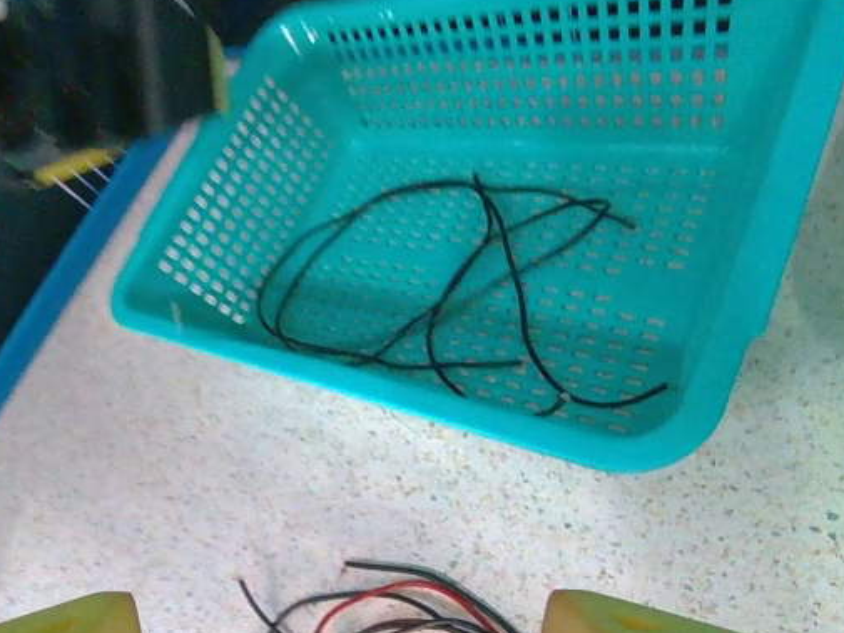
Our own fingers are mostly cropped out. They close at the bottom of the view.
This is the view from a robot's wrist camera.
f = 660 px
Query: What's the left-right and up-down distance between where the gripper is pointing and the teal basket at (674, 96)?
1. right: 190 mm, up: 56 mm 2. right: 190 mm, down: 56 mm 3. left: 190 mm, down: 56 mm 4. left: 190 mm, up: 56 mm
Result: 1.
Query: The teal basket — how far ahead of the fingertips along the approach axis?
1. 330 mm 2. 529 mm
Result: 1.
